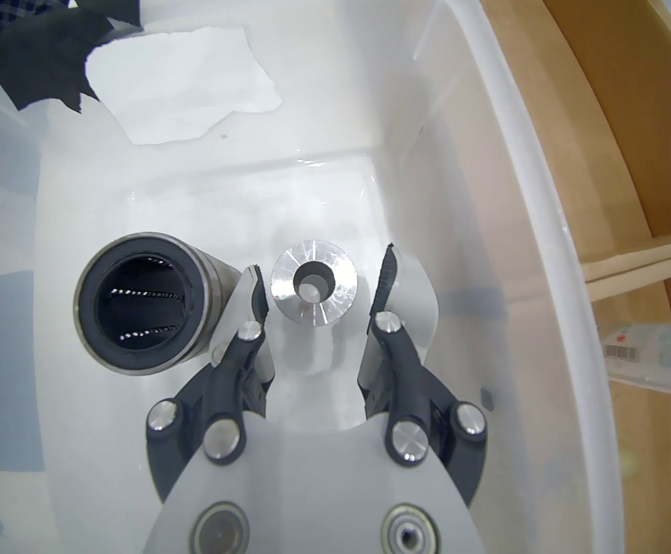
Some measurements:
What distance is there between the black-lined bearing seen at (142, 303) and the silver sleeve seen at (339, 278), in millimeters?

84

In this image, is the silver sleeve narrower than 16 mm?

no

